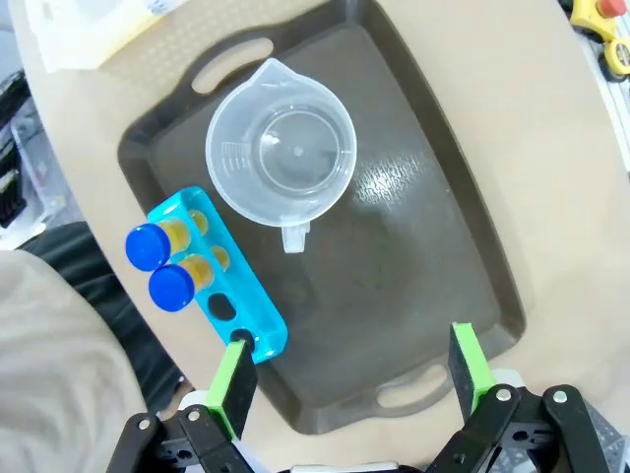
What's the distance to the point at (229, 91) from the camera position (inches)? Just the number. 12.3
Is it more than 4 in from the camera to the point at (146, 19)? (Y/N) Y
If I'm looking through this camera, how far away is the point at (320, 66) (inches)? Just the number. 12.0
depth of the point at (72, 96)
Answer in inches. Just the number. 12.6
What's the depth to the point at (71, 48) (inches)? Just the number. 9.3
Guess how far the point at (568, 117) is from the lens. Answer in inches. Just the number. 11.9
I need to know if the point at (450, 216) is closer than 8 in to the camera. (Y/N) N
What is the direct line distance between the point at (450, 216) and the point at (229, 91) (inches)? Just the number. 9.6
